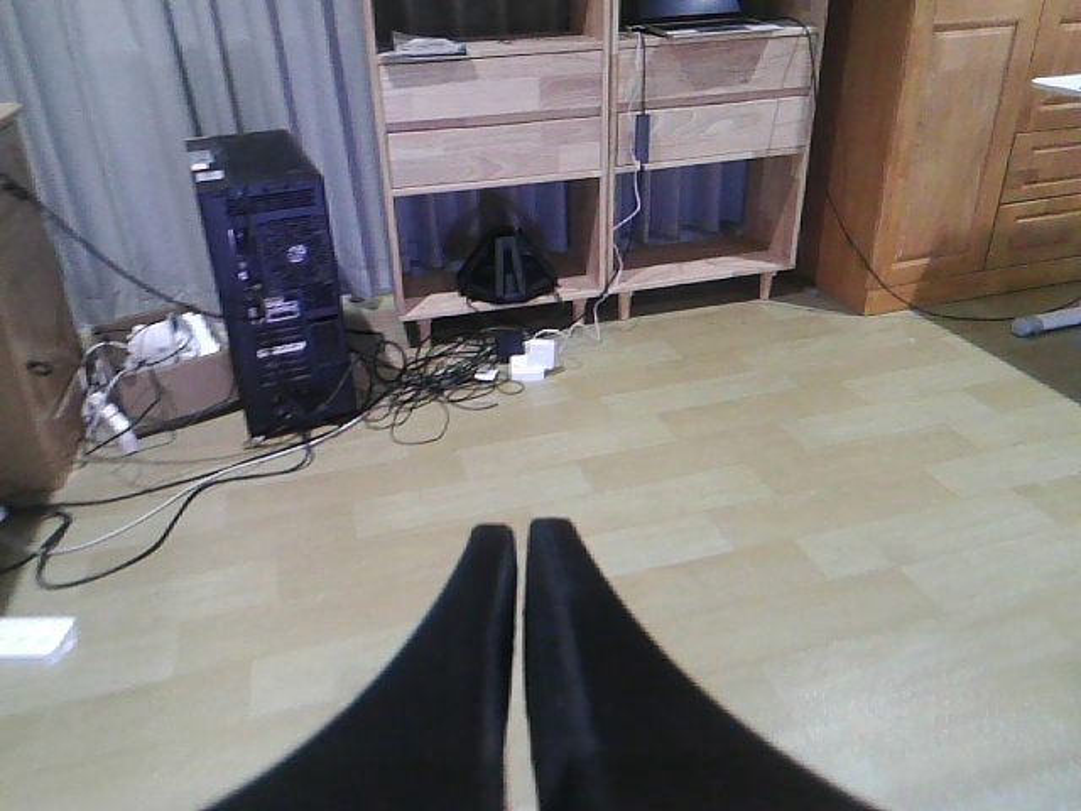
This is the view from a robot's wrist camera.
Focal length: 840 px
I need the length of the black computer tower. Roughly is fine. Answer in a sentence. In real life, the black computer tower is about 72 cm long.
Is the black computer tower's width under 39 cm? Yes
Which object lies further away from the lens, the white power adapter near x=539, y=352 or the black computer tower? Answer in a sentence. Of the white power adapter near x=539, y=352 and the black computer tower, the one sitting further away is the white power adapter.
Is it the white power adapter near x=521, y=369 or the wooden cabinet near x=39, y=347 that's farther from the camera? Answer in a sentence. Given the white power adapter near x=521, y=369 and the wooden cabinet near x=39, y=347, the farther one from the lens is the white power adapter.
